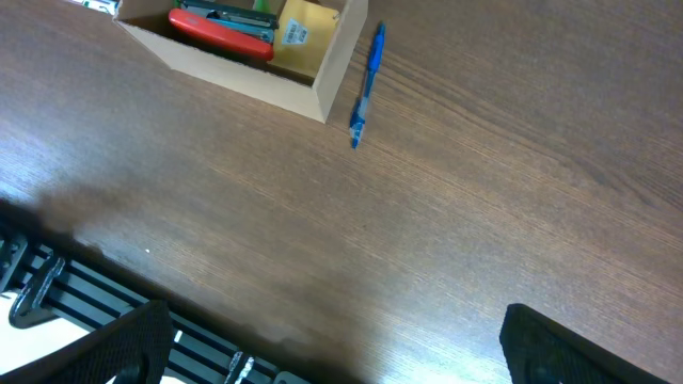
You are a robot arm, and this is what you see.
Say the move that gets the fingers lined up with the box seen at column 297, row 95. Reply in plain English. Go 40 mm left and 18 mm up.
What forward distance along the gripper's axis separates the fingertips from the blue pen seen at column 356, row 126? Reply in plain English. Roughly 304 mm.
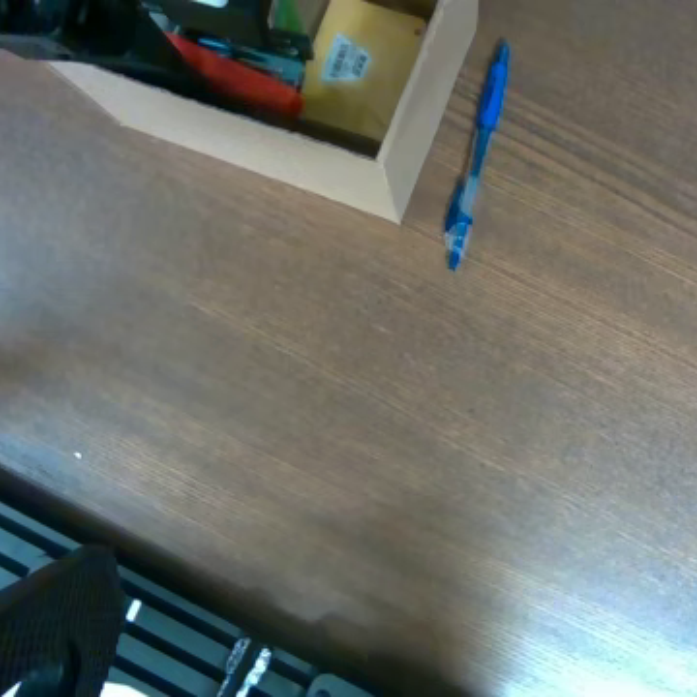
Say the move that gets the fingers lined up with the box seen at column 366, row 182. Reply in plain English. Go 32 mm left and 12 mm up.
What forward distance along the gripper's axis separates the fingertips from the box? Reply in plain English. Roughly 267 mm.
